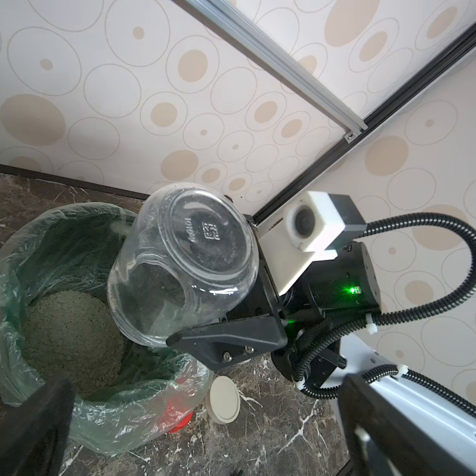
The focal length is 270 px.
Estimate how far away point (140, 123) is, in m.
0.58
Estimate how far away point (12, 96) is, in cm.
46.0
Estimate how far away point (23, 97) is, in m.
0.47
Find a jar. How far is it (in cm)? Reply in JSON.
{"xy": [185, 254], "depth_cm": 14.4}
